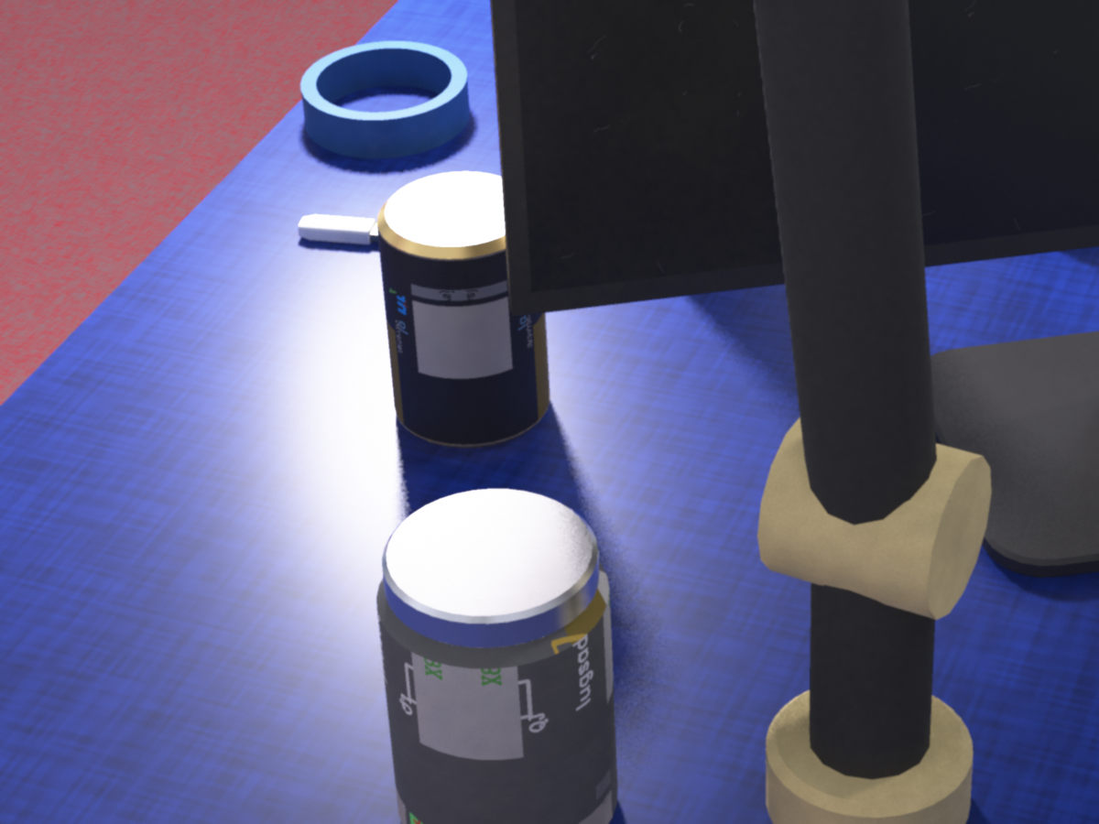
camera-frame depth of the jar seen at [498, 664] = 98cm
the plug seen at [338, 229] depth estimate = 143cm
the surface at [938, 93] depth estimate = 112cm
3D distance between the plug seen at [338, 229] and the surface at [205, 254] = 7cm
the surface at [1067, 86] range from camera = 113cm
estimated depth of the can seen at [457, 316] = 123cm
